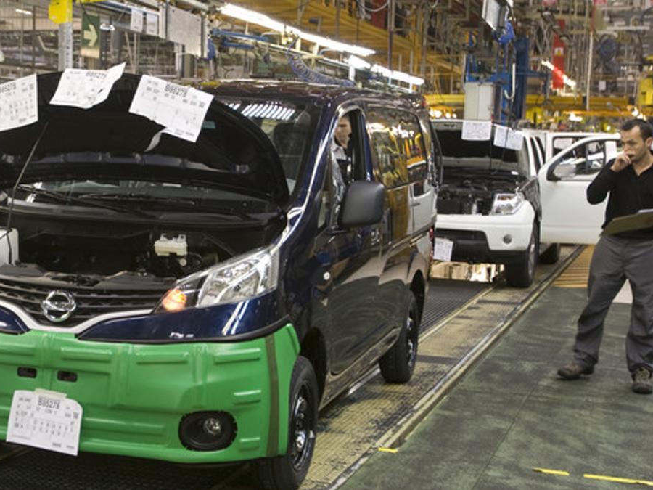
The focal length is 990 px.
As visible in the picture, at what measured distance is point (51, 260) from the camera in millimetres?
4636

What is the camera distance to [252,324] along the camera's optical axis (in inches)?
149

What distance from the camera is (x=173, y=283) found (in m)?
3.86

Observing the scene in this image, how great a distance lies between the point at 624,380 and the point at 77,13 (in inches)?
412

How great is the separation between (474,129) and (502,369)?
168 inches

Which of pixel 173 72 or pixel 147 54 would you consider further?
pixel 147 54

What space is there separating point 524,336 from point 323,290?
4.37 m

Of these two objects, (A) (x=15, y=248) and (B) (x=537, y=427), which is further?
(B) (x=537, y=427)

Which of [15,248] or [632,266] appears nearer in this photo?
[15,248]

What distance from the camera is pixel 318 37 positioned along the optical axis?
1282 centimetres

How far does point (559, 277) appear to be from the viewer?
40.7ft

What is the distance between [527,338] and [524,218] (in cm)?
271

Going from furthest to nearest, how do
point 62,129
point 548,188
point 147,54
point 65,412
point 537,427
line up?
point 147,54 > point 548,188 > point 537,427 > point 62,129 > point 65,412

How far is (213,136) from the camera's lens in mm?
4160

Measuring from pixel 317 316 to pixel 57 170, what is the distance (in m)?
1.42

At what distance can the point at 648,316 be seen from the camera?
6.56m

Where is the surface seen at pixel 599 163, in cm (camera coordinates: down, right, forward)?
(-100, 335, 1223)

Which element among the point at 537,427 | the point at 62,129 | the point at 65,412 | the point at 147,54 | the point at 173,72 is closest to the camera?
the point at 65,412

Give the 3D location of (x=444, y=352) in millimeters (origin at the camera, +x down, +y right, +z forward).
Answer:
(811, 889, 7486)

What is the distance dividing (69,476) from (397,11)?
17.7m

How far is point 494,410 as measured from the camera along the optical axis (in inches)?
234

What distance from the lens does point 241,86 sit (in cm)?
512

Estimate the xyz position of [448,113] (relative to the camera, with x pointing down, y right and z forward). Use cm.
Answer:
(-322, 297, 2429)
